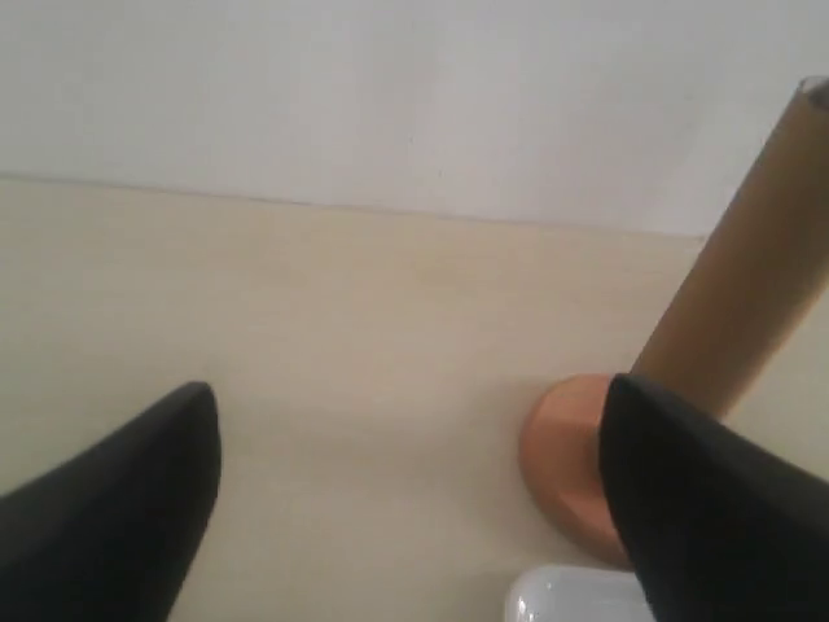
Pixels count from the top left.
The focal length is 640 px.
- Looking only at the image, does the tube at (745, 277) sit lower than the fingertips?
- no
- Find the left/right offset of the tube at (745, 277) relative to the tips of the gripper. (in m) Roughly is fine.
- 0.15 metres right
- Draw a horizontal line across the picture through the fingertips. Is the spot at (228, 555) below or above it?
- below
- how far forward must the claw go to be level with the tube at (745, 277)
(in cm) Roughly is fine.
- 17 centimetres
